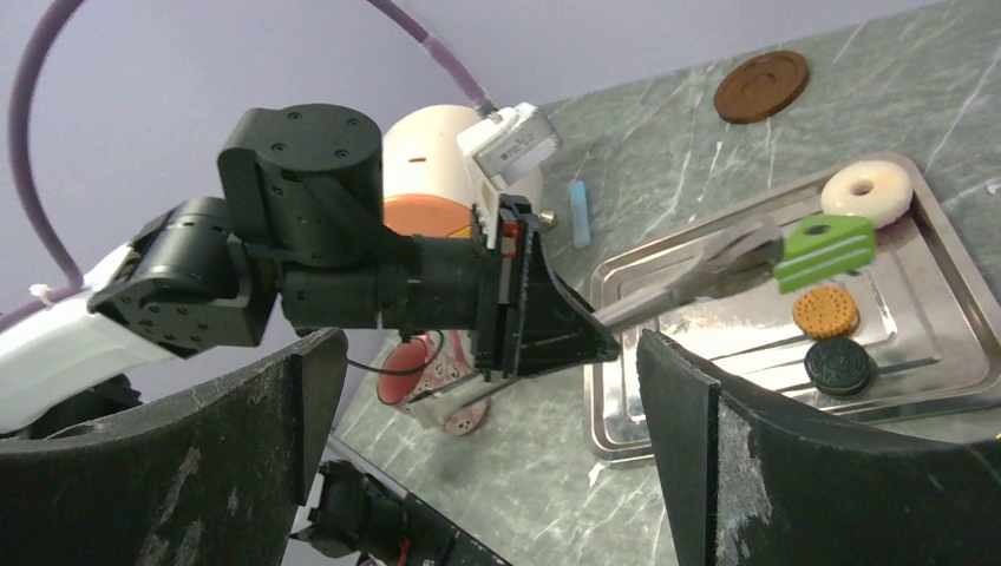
- the steel tray vs the green treat farther: the steel tray
